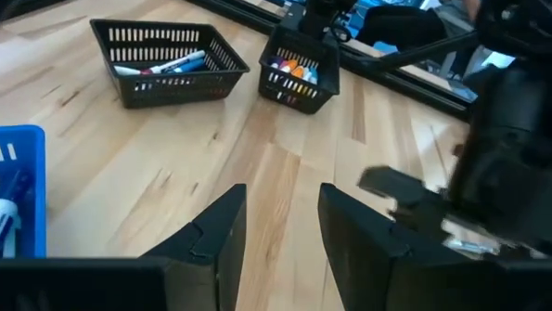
The blue basket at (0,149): how far in front of the fingers, along the direction the hand points? -> About 9.6 cm, forward only.
does the tool need to go right to center on the blue basket -> No.
